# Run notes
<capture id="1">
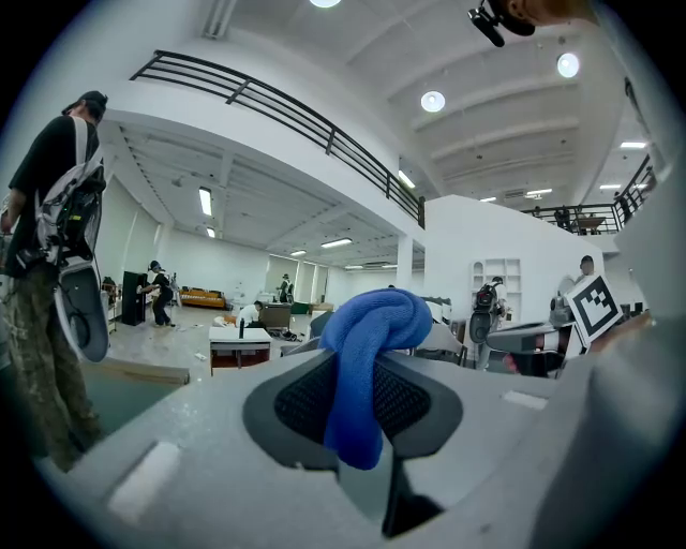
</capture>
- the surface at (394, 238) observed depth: 13.6 feet
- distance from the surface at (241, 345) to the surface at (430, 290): 12.3 feet
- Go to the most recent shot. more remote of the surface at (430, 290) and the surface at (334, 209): The surface at (430, 290)
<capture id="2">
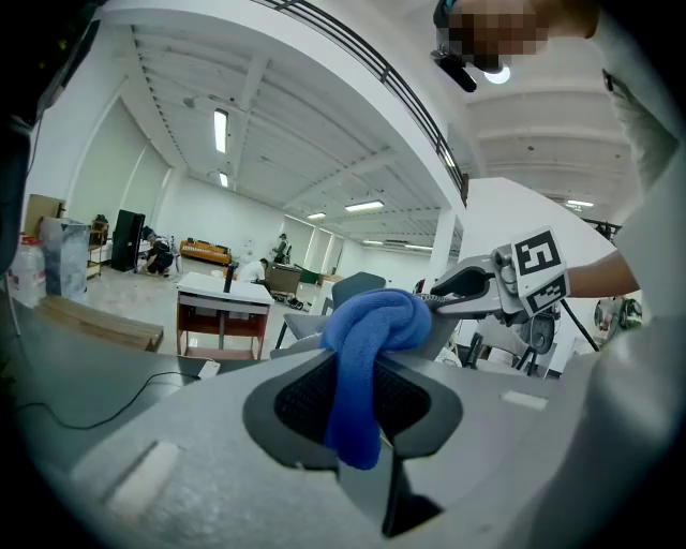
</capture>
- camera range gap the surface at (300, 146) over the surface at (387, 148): 1.1 feet
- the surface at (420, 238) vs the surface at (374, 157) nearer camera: The surface at (374, 157)
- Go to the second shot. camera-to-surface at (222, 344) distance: 3.0 feet
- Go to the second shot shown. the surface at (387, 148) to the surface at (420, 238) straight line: 12.5 feet
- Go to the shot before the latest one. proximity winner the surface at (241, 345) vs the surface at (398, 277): The surface at (241, 345)
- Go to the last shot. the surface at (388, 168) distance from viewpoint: 7.9 feet
